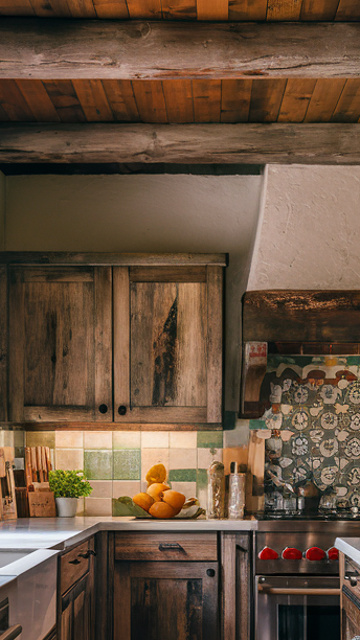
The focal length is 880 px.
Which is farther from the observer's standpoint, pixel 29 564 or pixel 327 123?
pixel 327 123

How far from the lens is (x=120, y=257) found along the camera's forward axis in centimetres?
459

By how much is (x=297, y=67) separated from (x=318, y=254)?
1.19 meters

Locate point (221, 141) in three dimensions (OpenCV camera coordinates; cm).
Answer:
(20, -85, 439)

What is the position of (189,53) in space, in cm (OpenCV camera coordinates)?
(4, -97, 340)

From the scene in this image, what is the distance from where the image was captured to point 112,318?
460 cm

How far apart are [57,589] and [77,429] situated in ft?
5.44

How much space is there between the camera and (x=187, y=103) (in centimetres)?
418

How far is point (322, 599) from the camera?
13.0 ft

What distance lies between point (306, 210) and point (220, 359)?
85cm

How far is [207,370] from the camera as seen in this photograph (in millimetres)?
4551

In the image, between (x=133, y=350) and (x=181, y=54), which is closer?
(x=181, y=54)

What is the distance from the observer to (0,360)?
4586 millimetres

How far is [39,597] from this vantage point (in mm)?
2659

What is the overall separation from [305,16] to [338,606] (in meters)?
2.56

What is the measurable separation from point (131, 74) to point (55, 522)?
2022 mm

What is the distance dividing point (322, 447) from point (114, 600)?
55.8 inches

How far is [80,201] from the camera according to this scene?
5044 millimetres

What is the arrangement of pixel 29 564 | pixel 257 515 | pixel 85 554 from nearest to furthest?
pixel 29 564 < pixel 85 554 < pixel 257 515

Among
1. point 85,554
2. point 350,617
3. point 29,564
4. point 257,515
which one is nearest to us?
point 29,564

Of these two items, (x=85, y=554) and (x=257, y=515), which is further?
(x=257, y=515)

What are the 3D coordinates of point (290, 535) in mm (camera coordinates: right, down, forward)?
(524, 1025, 4062)

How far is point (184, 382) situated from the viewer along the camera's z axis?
14.9 ft
